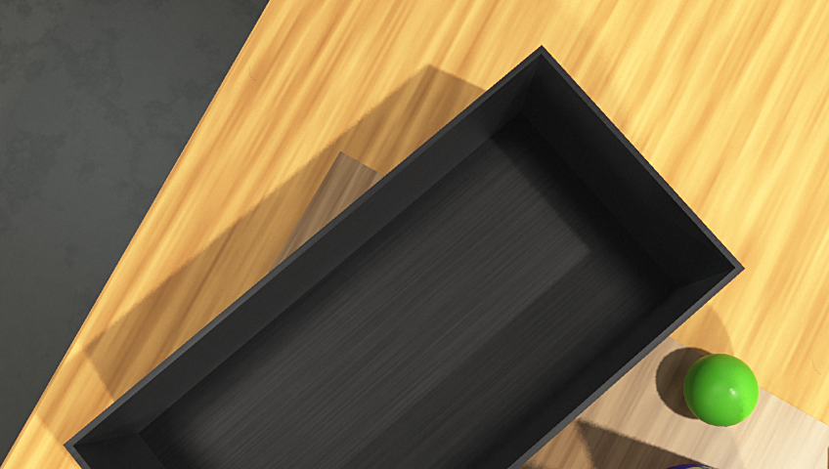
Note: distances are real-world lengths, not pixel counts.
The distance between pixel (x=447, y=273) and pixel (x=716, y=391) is 111mm.
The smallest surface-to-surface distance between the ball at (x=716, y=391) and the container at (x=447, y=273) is 22mm.
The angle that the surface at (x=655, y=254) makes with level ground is 89 degrees.
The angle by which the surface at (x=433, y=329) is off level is 0 degrees.
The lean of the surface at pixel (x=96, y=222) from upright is 90 degrees.
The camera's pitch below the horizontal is 82 degrees.
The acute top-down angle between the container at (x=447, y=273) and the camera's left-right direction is 40 degrees.
